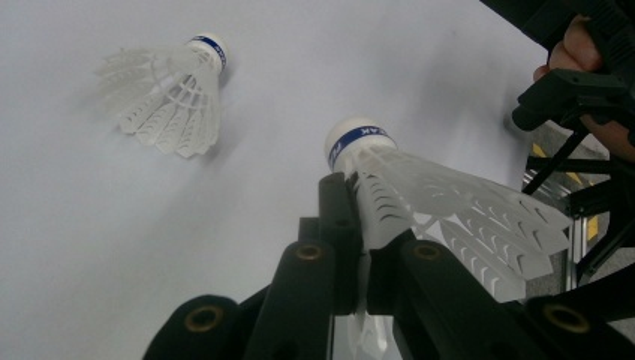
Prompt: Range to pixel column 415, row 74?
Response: Estimated at 286 mm.

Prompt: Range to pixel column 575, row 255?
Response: Estimated at 1193 mm.

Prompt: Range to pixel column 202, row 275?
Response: Estimated at 170 mm.

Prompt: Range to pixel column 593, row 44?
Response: Estimated at 202 mm.

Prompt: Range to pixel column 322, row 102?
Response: Estimated at 243 mm.

